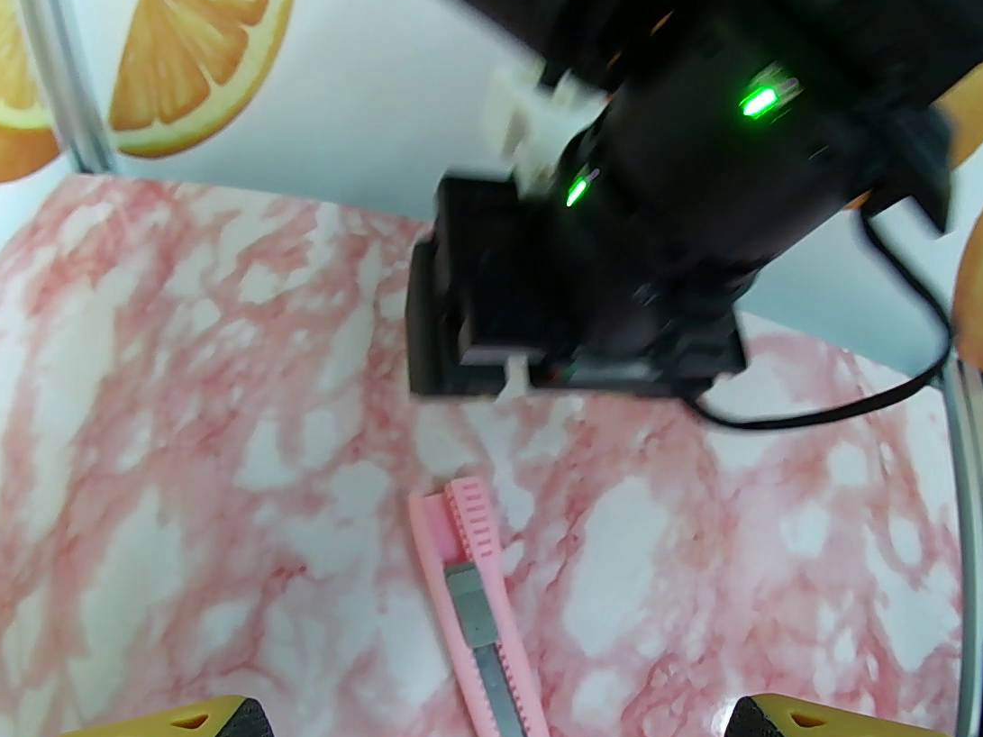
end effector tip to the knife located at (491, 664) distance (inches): 5.5
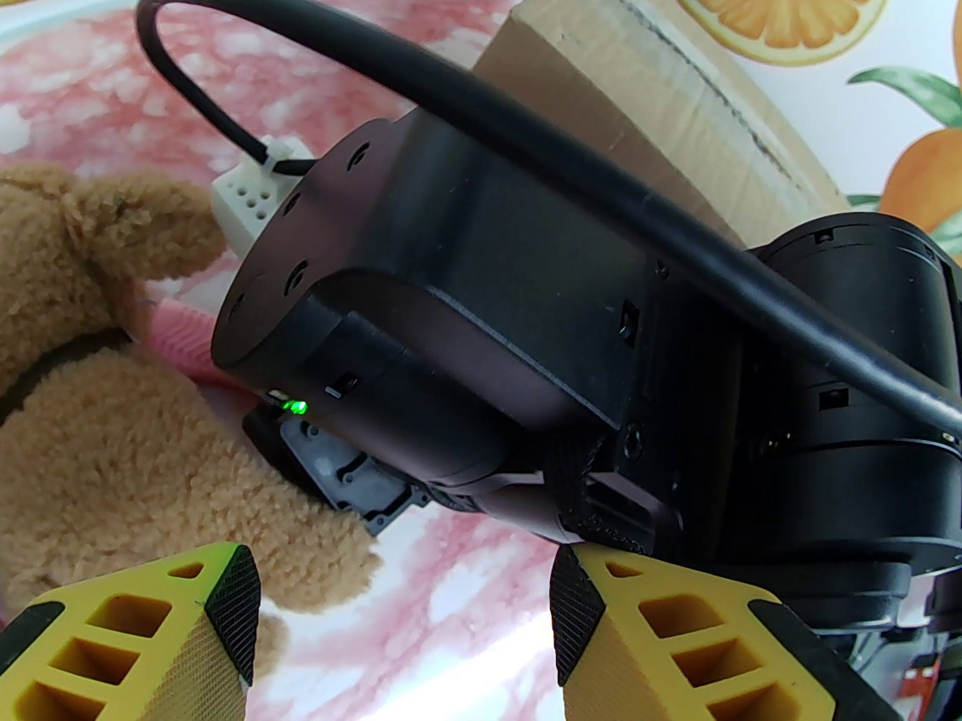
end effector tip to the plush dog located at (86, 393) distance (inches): 4.7
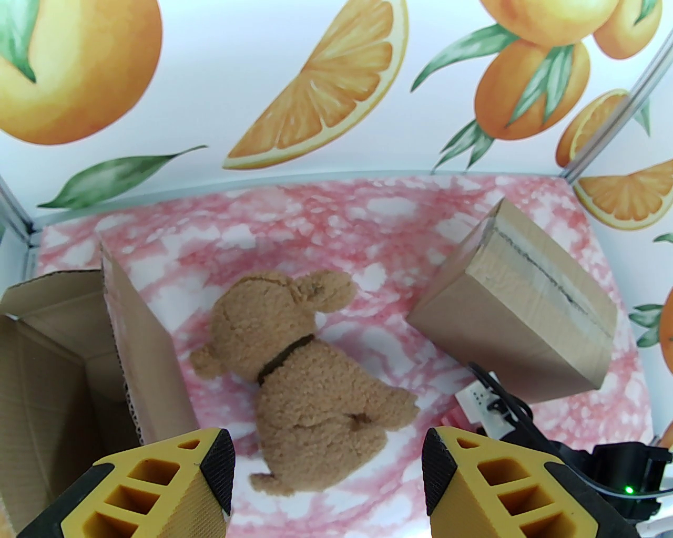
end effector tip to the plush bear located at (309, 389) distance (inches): 8.5
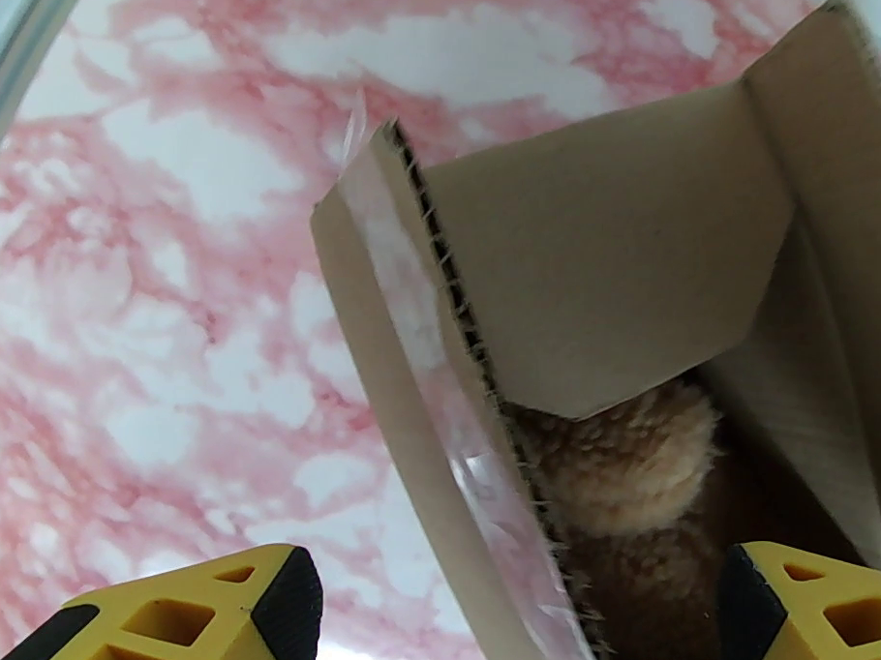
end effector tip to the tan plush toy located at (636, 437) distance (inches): 3.1
